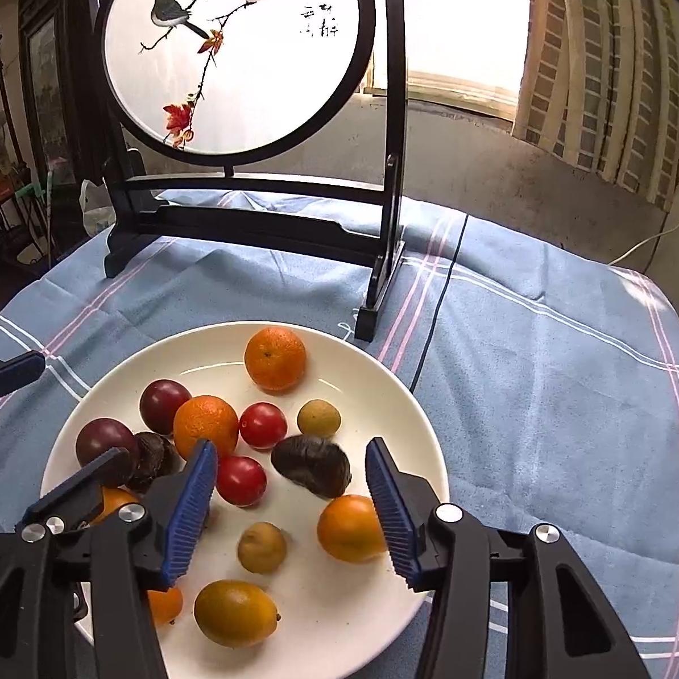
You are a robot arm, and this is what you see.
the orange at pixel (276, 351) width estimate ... 1.7 in
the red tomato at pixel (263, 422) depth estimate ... 8.3 in
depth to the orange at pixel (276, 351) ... 9.3 in
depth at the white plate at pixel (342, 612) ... 5.9 in
